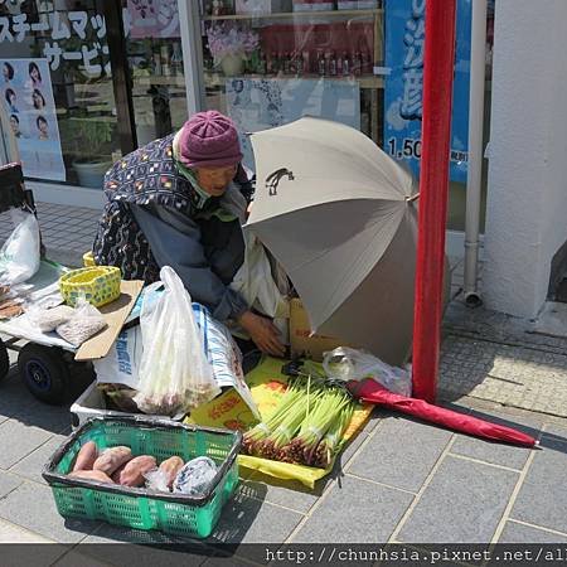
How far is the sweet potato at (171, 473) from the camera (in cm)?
299.0
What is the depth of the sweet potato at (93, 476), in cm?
295.9
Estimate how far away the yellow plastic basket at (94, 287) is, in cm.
372.9
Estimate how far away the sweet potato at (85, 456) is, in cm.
308.6
